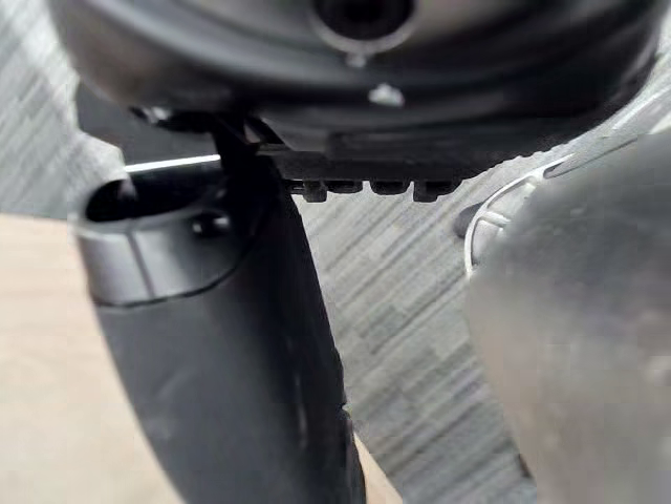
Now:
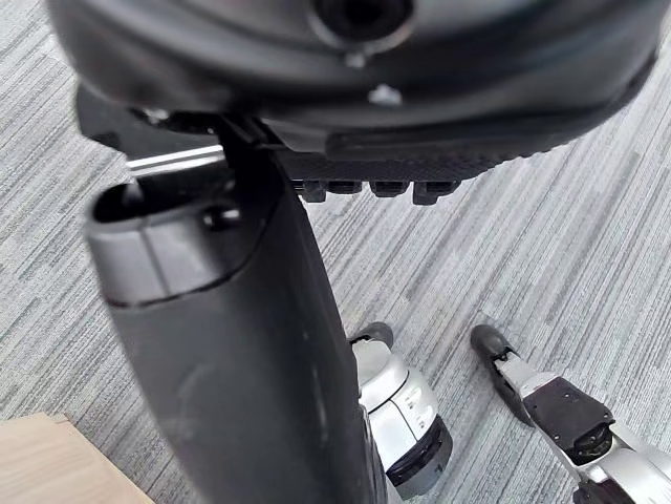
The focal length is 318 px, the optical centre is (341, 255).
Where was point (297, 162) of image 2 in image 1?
on the gripper
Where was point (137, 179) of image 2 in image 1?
on the gripper
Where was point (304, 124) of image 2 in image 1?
on the gripper
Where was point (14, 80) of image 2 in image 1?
out of view
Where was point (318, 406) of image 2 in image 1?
on the gripper
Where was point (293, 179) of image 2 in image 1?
on the gripper
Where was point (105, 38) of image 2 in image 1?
on the gripper
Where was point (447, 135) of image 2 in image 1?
on the gripper
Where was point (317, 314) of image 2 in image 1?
on the gripper
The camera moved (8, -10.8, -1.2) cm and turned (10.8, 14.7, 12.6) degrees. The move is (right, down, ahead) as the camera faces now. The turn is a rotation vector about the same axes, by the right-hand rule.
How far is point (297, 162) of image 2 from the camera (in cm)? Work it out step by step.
Match in image 1: it moves with the camera, so can't triangulate
Depth ≈ 8.5 cm
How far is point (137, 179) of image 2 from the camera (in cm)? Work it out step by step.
Match in image 1: it moves with the camera, so can't triangulate
Depth ≈ 5.2 cm
